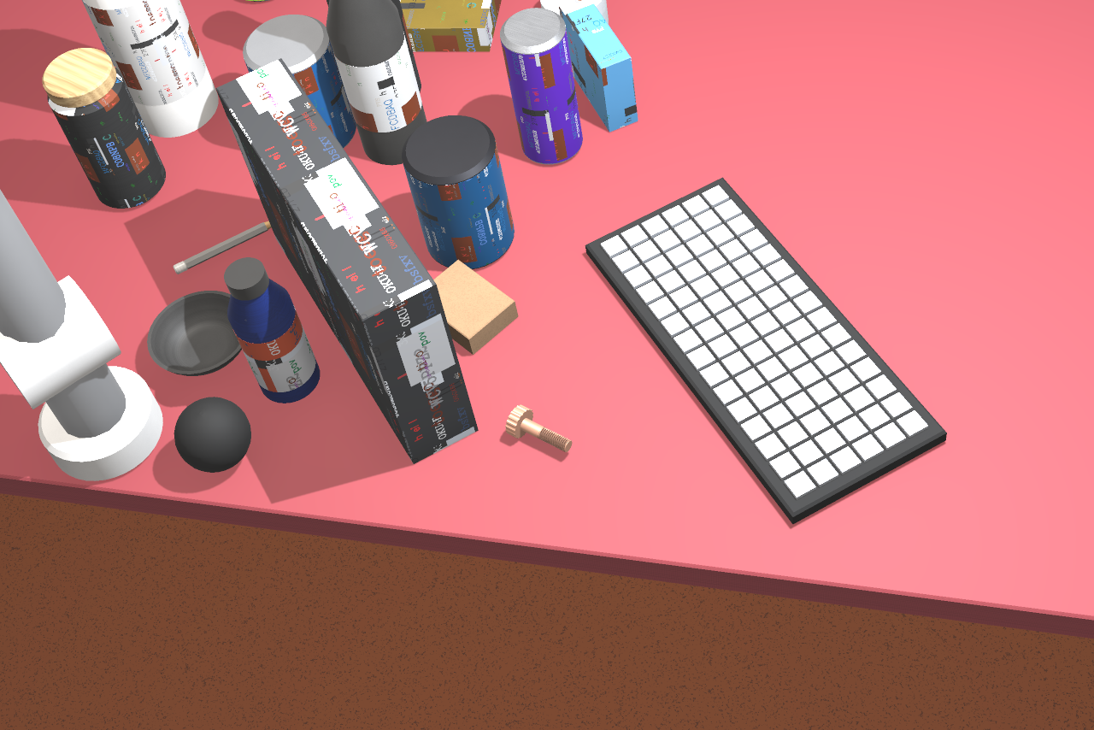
**Question:** How far into the scene is the bottle located at (270,332), counting from the camera?
**Answer:** 1.159 m

**Question:** Find the real distance, not the image one, between the box located at (600,64) and the can located at (542,85).
**Answer:** 0.064 m

**Question:** How far is the box located at (600,64) from me, looking through this camera?
**Answer:** 1.301 m

**Question:** what is distance between the spot at pixel (129,419) and the bottle located at (270,332)
**Answer:** 0.135 m

